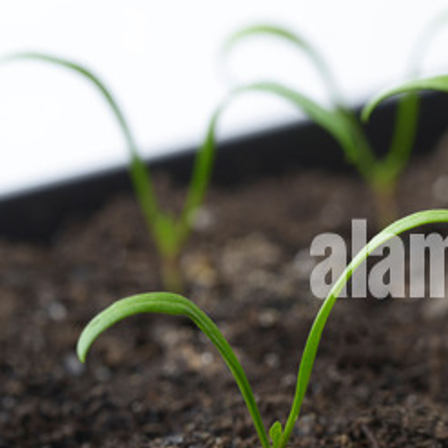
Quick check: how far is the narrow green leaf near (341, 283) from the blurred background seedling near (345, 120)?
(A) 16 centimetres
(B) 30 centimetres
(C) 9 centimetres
C

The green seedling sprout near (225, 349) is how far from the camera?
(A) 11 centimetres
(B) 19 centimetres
B

